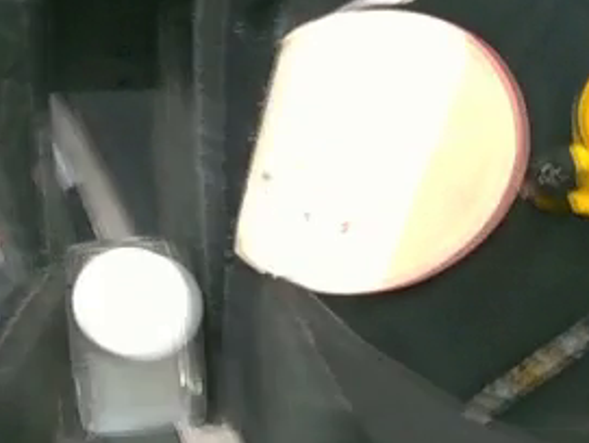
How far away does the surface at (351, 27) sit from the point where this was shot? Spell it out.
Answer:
sixty-two centimetres
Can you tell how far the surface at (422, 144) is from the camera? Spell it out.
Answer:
fifty-seven centimetres
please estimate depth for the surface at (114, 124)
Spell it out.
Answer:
sixty-five centimetres
